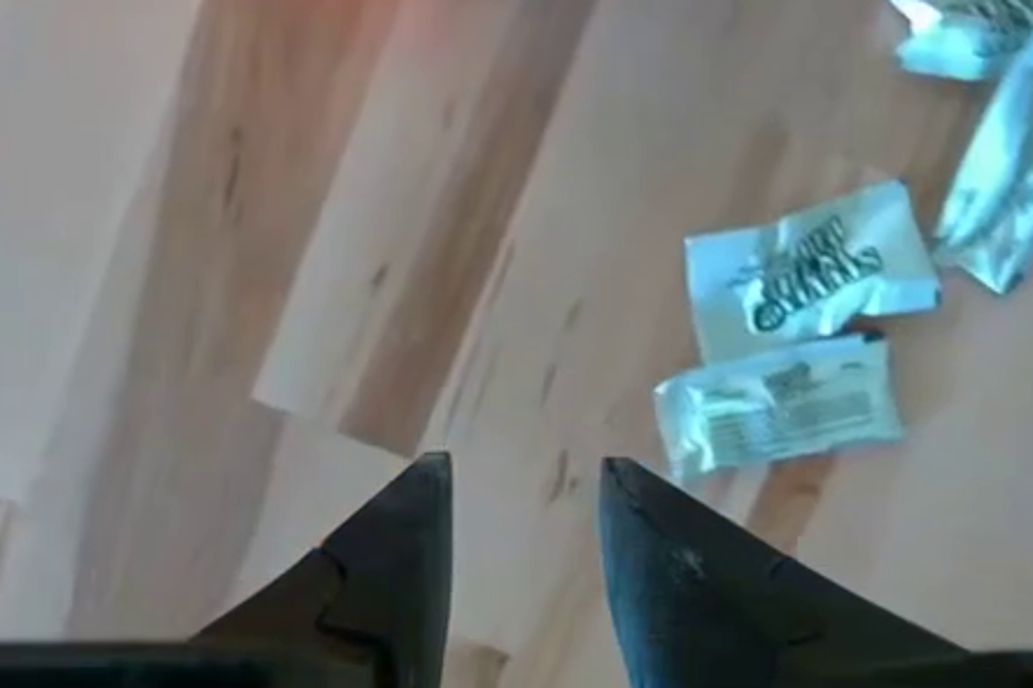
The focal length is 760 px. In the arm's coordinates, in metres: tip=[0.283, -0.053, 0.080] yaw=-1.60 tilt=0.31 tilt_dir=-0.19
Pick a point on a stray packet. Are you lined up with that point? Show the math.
Stray packet: at (796, 402)
Going straight down, the gripper lands at: (490, 425)
Gap right in the picture ≈ 0.078 m
Gap up in the picture ≈ 0.006 m
Picture right, in the arm's axes = (cos(yaw), sin(yaw)) = (cos(-1.60), sin(-1.60)) = (-0.029, -1.000)
Picture up, in the arm's axes = (-sin(yaw), cos(yaw)) = (1.000, -0.029)
Move = gap right × picture right + gap up × picture up = 0.078 × (-0.029, -1.000) + 0.006 × (1.000, -0.029) = (0.004, -0.078) m
Goal = tip + move = (0.283, -0.053) + (0.004, -0.078) = (0.287, -0.131) m
Length of the move = √(0.004² + (-0.078)²) = 0.078 m
Lined up (within 0.02 m)? 0.078 ≥ 0.02, so no
